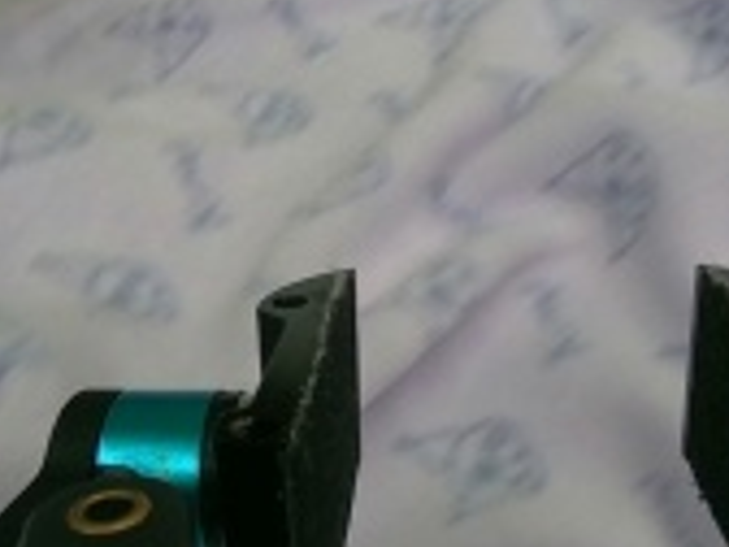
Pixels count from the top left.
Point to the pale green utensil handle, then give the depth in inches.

The camera can't see the pale green utensil handle from here.

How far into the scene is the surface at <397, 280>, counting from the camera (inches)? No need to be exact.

In camera coordinates, the surface at <397, 280> has a depth of 9 inches.

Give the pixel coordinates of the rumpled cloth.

<518, 423>

